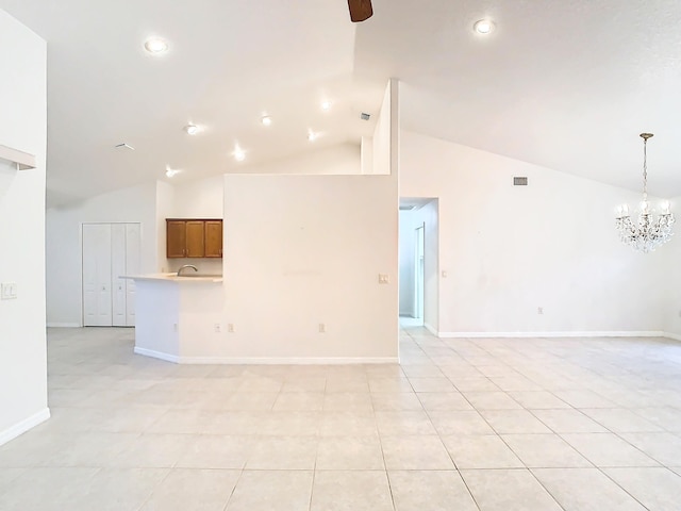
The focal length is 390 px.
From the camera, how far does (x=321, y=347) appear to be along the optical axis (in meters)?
4.89

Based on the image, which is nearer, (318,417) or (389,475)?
(389,475)

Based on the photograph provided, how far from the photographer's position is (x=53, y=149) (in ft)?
16.8

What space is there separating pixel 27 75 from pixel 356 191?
3268mm

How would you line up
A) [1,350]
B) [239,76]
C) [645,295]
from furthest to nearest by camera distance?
[645,295] → [239,76] → [1,350]

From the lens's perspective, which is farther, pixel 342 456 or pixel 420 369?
pixel 420 369

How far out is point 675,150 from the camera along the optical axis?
4.76 meters

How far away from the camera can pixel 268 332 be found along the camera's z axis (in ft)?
16.0

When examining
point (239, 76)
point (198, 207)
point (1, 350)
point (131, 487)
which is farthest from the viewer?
point (198, 207)

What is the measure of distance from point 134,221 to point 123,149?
210 centimetres

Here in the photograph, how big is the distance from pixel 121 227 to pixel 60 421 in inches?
200

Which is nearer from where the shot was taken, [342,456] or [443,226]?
[342,456]

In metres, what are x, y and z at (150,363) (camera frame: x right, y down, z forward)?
(-2.38, 1.35, 4.85)

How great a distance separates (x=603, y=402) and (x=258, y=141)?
5979 millimetres

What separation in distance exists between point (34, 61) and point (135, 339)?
4.06m

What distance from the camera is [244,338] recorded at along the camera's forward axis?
192 inches

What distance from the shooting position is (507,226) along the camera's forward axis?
21.4 feet

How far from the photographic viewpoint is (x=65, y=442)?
2.74 metres

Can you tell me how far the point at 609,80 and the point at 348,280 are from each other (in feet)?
11.1

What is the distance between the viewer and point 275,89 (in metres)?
4.76

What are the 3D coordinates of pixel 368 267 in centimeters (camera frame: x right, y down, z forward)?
(36, 15, 488)

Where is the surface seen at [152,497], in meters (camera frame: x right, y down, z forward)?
(-1.03, 1.32, 2.12)

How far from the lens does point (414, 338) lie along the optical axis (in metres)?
6.50
